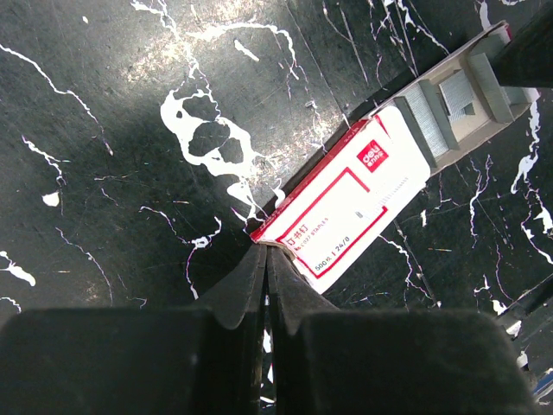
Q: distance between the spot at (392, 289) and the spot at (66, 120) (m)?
The Euclidean distance from the spot at (392, 289) to the spot at (66, 120) measures 0.165 m.
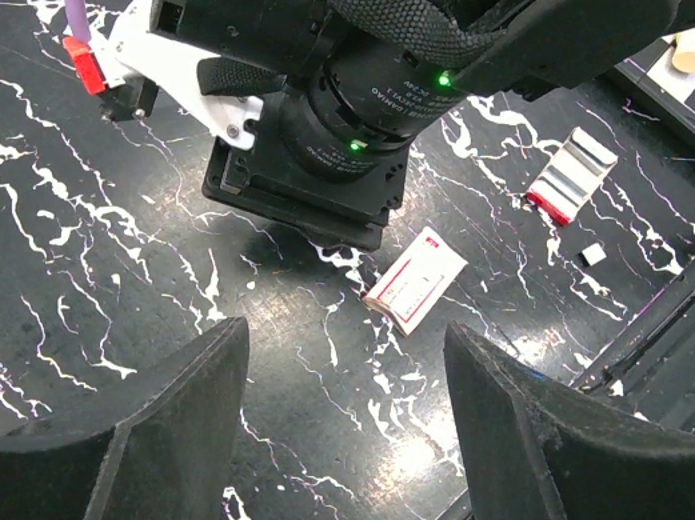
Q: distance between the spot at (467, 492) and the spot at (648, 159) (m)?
The Euclidean distance from the spot at (467, 492) to the spot at (648, 159) measures 0.290 m.
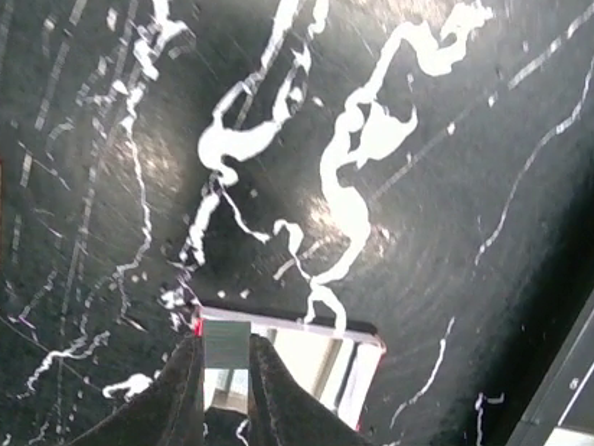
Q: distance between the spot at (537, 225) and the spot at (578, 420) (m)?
The Euclidean distance from the spot at (537, 225) to the spot at (578, 420) measures 0.073 m.
